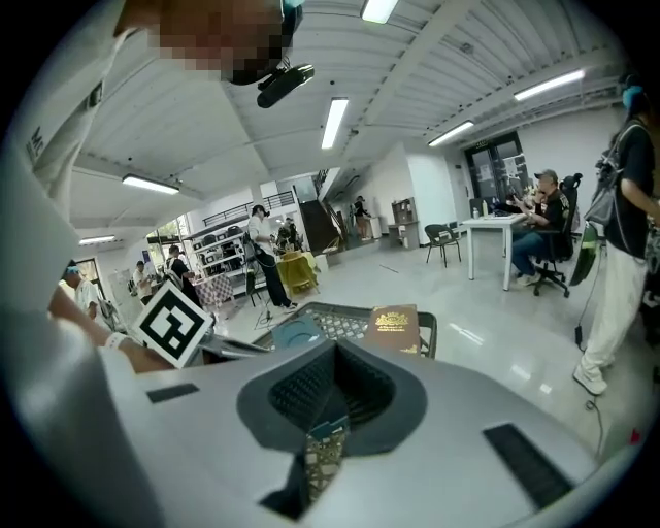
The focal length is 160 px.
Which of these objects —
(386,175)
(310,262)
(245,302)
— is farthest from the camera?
(386,175)

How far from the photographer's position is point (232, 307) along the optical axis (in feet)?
9.50

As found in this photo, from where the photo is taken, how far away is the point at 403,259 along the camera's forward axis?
3210 mm

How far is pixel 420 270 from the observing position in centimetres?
243.7

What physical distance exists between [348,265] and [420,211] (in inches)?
89.86

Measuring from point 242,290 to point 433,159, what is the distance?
19.555 ft

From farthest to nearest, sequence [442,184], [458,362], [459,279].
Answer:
[442,184] → [459,279] → [458,362]

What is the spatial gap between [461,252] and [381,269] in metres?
1.71

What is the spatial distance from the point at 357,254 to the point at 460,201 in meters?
3.53

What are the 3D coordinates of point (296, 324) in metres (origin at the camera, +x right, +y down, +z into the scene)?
(-0.134, 0.225, 0.535)

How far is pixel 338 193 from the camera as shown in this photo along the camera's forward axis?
5.45 meters

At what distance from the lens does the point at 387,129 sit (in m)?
2.68

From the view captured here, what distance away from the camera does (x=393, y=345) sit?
0.35m

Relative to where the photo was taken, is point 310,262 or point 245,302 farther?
point 245,302

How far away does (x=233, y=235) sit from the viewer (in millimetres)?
3284

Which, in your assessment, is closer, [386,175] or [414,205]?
[414,205]

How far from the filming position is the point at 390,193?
432.8cm

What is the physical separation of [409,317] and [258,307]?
279.6 cm

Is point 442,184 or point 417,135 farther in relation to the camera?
point 442,184

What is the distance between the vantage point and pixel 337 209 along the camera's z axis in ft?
18.48

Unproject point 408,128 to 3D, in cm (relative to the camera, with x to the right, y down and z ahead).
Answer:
(163.2, -290.2, 254.3)

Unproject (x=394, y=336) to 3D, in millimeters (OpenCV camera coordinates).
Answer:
(167, 203, 385)

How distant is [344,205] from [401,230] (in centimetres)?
249.4
